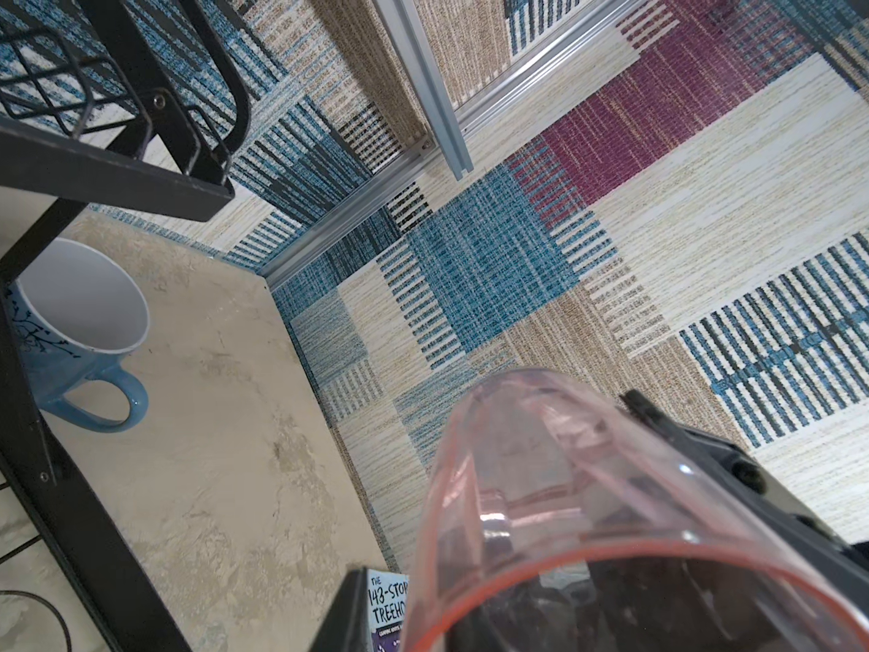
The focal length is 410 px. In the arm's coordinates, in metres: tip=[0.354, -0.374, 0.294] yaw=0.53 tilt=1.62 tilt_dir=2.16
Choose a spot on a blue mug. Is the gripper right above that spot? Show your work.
Blue mug: at (75, 345)
Going straight down, the gripper lands: below the image
Offset right in the image ~ -0.112 m
Offset up in the image ~ 0.157 m
Image right, in the arm's axes = (cos(yaw), sin(yaw)) = (cos(0.53), sin(0.53)) = (0.863, 0.506)
Image up, in the arm's axes = (-sin(yaw), cos(yaw)) = (-0.506, 0.863)
Move = offset right * image right + offset up * image up = -0.112 * (0.863, 0.506) + 0.157 * (-0.506, 0.863) = (-0.176, 0.079) m
Target = tip + move = (0.354, -0.374) + (-0.176, 0.079) = (0.178, -0.295) m
Length of the move = sqrt((-0.176)**2 + 0.079**2) = 0.193 m
Lined up (within 0.02 m)? 0.193 >= 0.02, so no
